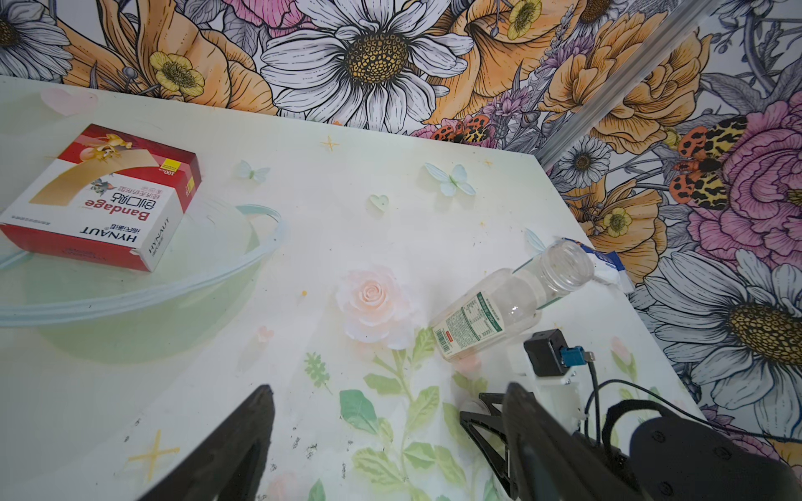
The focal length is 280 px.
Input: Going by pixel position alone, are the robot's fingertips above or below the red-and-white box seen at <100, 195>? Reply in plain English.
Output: In the image, the robot's fingertips are below the red-and-white box seen at <100, 195>.
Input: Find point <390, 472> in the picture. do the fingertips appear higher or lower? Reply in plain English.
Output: The fingertips are higher in the picture.
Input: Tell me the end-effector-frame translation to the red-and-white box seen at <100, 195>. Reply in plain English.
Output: Approximately 28.5 centimeters to the left, 0.2 centimeters up and 20.1 centimeters forward.
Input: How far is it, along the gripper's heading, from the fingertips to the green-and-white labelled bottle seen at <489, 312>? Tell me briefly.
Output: Close to 16.2 centimeters.
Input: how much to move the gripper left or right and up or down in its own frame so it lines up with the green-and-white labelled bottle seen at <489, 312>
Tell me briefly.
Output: It's 9.8 centimeters to the right and 9.9 centimeters down.
